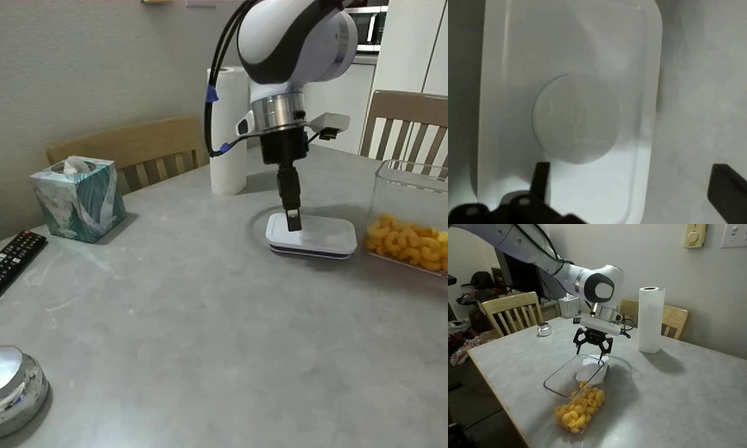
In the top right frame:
Estimate the button at 577,118's real width, not how big it looks in the image.
53 mm
Distance of the button at 577,118 from the lens?
175 mm
